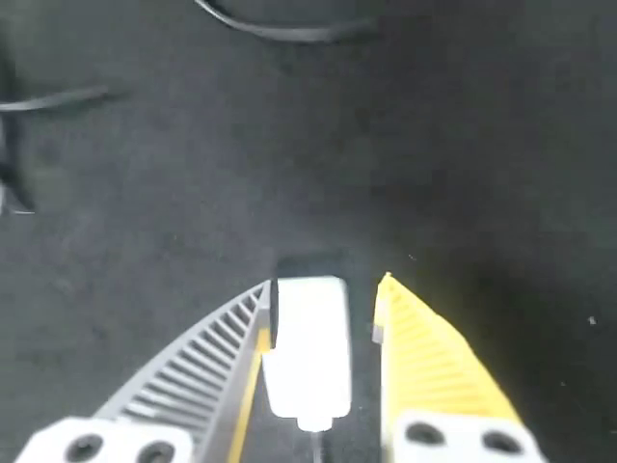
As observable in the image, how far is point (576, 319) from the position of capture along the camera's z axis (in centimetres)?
16.6

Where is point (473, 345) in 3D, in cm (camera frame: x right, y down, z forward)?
(6.8, 4.6, 17.1)

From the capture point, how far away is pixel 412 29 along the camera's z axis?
0.168 metres

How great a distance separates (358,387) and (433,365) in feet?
0.281

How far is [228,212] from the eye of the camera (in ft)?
0.587

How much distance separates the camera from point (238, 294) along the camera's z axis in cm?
17.8

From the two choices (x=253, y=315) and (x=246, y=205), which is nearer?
(x=253, y=315)

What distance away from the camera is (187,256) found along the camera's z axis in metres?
0.182

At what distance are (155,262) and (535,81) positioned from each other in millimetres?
164

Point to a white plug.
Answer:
(308, 348)

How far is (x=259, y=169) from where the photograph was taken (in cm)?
17.7

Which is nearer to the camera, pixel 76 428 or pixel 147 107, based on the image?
pixel 76 428

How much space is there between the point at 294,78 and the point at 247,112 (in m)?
0.023

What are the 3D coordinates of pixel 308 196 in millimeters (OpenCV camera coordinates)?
(4, -12, 175)

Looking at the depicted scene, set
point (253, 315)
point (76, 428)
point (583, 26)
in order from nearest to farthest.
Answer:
point (76, 428) → point (253, 315) → point (583, 26)

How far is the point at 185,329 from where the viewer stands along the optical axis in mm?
183

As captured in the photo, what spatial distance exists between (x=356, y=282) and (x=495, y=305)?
2.10 inches

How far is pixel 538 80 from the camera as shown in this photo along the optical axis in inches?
6.45
